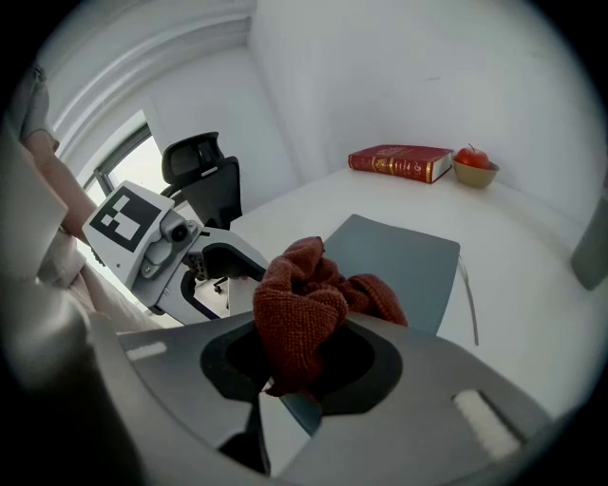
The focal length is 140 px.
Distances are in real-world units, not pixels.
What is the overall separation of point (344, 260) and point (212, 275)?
0.182 m

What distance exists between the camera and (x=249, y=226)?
0.349 m

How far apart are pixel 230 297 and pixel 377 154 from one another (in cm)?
50.3

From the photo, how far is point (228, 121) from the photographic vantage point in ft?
3.041

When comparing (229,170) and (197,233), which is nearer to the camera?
(197,233)

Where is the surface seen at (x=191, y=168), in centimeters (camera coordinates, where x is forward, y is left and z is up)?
(50.3, 50.4, 31.9)

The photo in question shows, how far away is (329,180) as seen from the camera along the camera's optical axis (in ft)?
1.396

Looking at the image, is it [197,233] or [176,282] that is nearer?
[176,282]

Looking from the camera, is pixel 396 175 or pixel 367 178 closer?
pixel 396 175

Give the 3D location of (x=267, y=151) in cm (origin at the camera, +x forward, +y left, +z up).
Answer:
(117.0, 33.9, 81.1)

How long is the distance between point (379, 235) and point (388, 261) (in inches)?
1.63

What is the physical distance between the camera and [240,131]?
100.8 cm

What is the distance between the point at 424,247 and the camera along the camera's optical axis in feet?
0.441

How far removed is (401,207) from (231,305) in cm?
31.4

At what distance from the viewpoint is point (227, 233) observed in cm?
16.9

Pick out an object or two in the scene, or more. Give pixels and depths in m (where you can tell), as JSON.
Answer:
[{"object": "notebook", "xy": [410, 258], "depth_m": 0.133}, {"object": "thin strip", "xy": [470, 300]}, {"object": "cloth", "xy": [302, 309]}]

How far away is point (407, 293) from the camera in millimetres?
110

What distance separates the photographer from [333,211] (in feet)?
0.916
